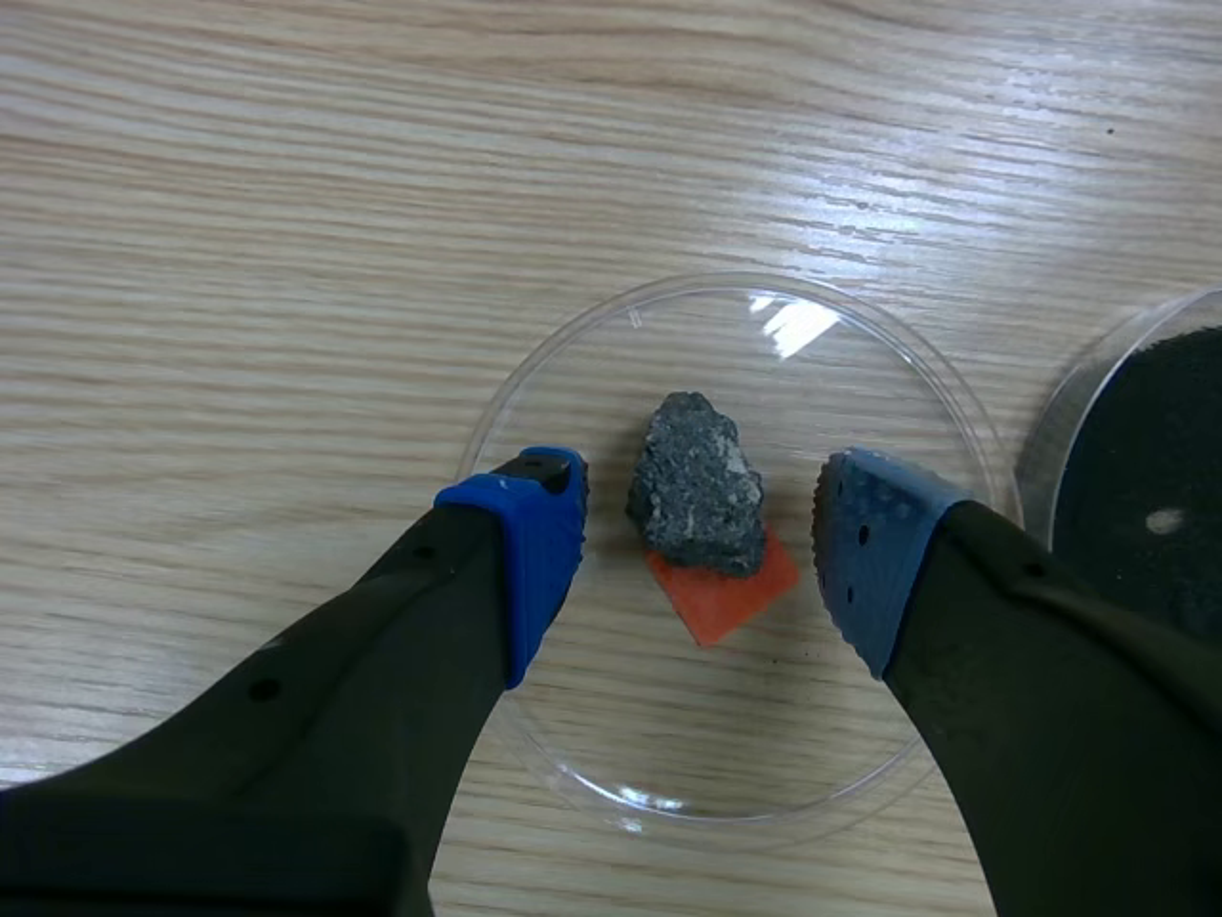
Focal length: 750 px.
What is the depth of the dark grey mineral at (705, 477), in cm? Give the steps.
Real span ≈ 2.4 cm
Edges: (687, 567), (718, 413)
Apparent span = √((718 - 687)² + (567 - 413)²) = 157 px
Depth = focal length · real span / apparent span = 750 · 2.4 / 157 = 11.5 cm
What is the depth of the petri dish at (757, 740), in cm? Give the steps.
Real span ≈ 10.2 cm
Edges: (711, 275), (785, 842)
Apparent span = √((785 - 711)² + (842 - 275)²) = 572 px
Depth = focal length · real span / apparent span = 750 · 10.2 / 572 = 13.4 cm
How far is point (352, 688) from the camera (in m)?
0.074
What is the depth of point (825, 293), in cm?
13.1
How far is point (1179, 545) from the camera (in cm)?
13.2
